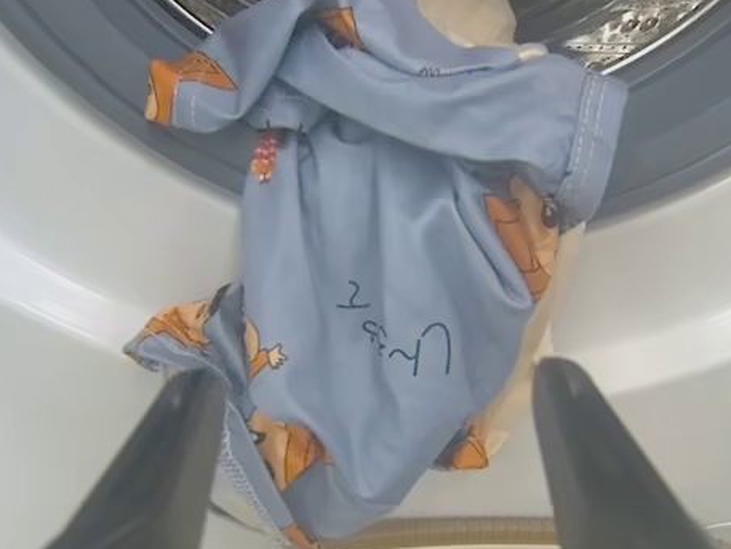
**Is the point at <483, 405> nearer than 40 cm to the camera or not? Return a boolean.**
true

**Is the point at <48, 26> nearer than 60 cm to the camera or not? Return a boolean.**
true

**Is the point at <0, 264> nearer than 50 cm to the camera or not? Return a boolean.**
true

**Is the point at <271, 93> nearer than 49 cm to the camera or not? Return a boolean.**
true

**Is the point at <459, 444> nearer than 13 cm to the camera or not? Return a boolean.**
false

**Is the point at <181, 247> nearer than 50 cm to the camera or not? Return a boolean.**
true

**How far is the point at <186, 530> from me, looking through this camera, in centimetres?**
8.7 cm

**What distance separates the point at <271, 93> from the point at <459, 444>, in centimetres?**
14.5 cm

